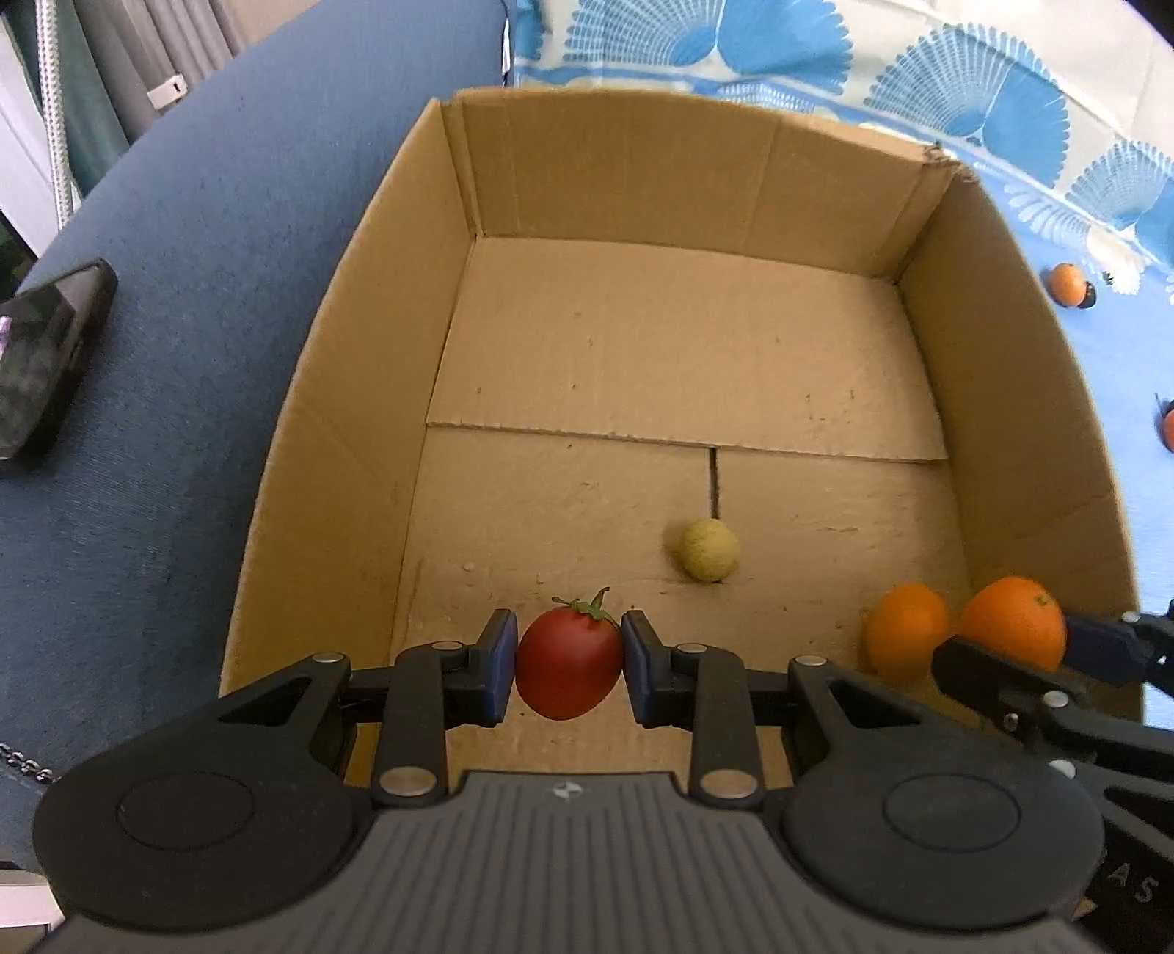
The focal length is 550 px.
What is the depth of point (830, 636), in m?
0.21
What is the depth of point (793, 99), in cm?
39.9
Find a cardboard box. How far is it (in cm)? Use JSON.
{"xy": [577, 293], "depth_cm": 28.4}
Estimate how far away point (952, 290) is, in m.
0.23
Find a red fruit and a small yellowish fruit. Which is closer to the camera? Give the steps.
Red fruit: pixel (569, 667), depth ≈ 13.1 cm
Small yellowish fruit: pixel (706, 551), depth ≈ 21.3 cm
Compare the depths: 13.1 < 21.3
Closer to the camera: red fruit
